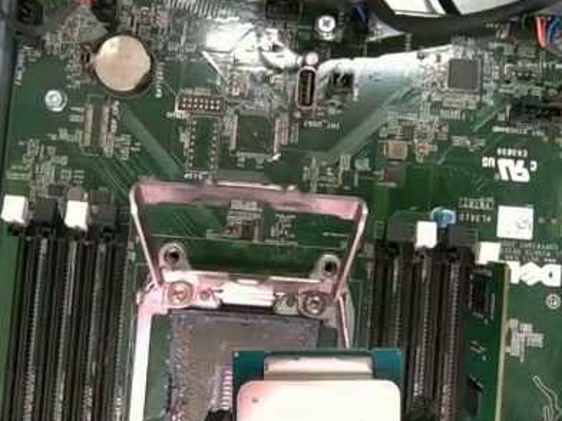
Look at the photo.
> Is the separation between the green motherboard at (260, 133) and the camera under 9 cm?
no
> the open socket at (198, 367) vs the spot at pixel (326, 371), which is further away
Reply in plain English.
It would be the open socket at (198, 367).
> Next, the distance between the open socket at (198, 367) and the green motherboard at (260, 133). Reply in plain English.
~8.5 cm
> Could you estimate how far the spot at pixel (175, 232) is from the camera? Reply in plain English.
Maybe 20.4 cm.
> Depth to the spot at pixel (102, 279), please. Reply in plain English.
Close to 20.0 cm.
